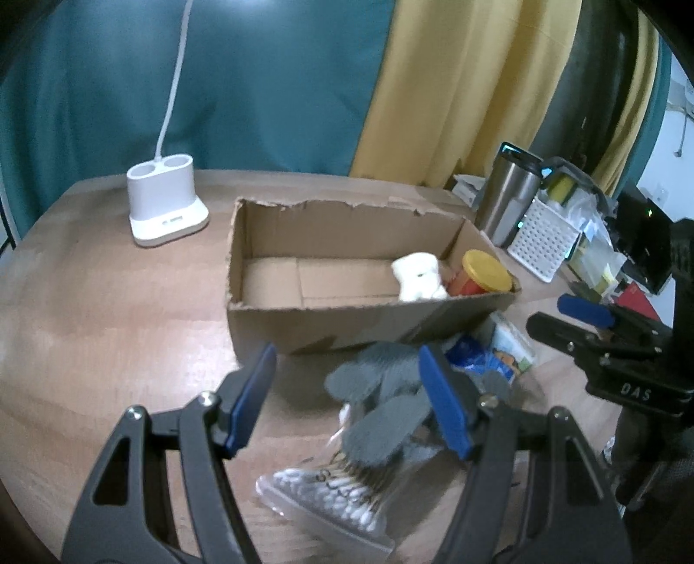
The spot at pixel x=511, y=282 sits 23 cm from the camera.
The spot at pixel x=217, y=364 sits 18 cm from the camera.
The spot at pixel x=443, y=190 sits 57 cm from the camera.
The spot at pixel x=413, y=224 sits 28 cm from the camera.
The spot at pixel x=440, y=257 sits 32 cm from the camera.
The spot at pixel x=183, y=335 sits 19 cm from the camera.
